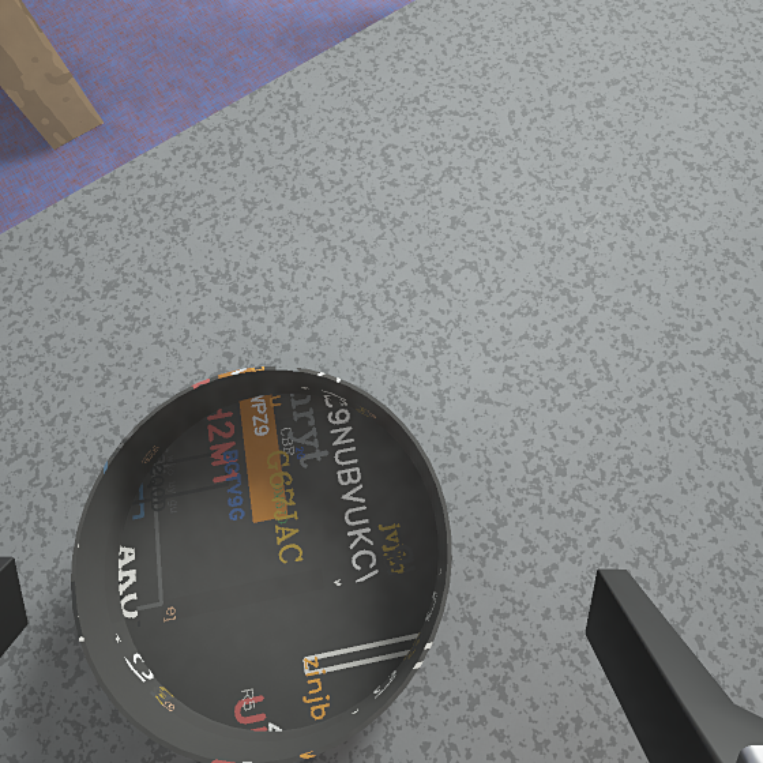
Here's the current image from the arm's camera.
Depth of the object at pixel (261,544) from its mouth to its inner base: 2.0 cm
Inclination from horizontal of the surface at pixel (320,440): 0 degrees
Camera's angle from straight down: 18 degrees
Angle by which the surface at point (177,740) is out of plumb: 3 degrees
